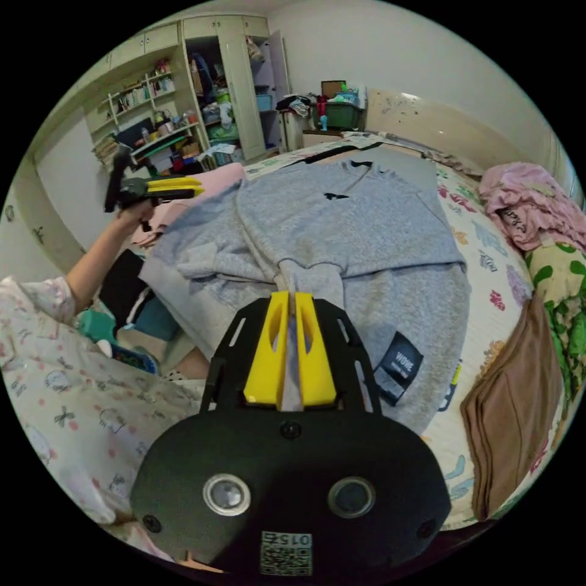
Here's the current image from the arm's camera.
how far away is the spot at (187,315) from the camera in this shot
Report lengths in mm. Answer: 260 mm
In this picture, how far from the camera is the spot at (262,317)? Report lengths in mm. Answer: 98 mm
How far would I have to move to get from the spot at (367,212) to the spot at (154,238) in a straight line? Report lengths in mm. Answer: 606 mm
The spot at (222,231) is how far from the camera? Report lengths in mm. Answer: 339 mm
